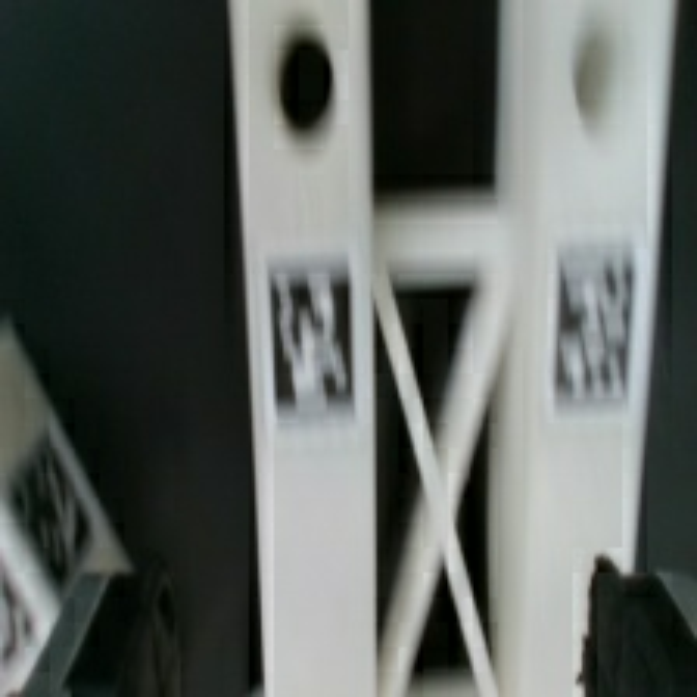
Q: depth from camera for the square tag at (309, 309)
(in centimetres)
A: 11.7 cm
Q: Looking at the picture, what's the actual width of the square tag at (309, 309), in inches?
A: 0.7 in
